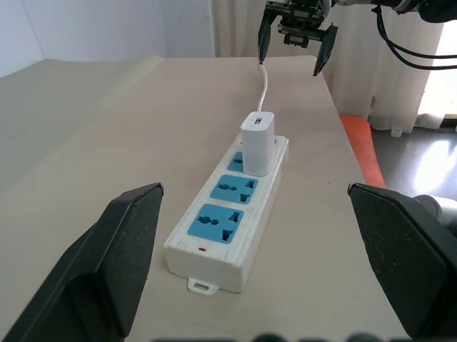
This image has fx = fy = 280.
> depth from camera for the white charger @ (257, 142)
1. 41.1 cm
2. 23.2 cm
2
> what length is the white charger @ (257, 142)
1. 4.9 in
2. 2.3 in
2
